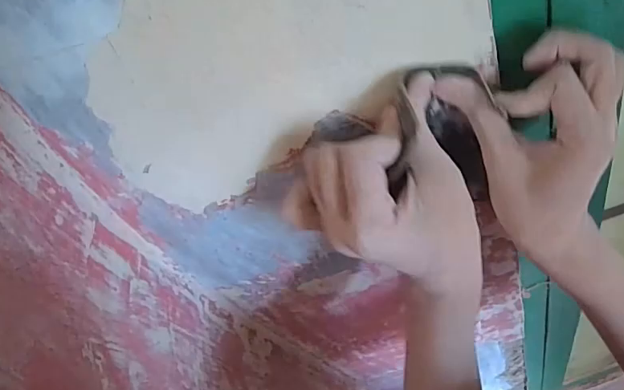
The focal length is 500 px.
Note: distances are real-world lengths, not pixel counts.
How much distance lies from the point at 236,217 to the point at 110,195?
3.82 inches

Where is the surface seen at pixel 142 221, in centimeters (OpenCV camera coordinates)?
(-13.1, 1.9, 36.1)

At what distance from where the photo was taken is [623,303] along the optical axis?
11.10 inches

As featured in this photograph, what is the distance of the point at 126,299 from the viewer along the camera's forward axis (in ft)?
1.093

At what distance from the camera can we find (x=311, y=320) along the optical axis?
53.3 cm

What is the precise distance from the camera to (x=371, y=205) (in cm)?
26.0

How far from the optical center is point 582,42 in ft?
0.778

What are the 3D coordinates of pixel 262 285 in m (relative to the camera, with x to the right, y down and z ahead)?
(-0.048, 0.082, 0.452)

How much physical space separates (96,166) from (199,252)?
0.397 ft

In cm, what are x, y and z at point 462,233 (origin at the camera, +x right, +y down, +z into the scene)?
(9.2, 2.4, 29.3)

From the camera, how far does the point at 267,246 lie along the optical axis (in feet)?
1.322

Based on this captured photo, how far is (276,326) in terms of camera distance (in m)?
0.520

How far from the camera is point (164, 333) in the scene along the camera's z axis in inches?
14.16

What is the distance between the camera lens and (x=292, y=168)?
1.086ft
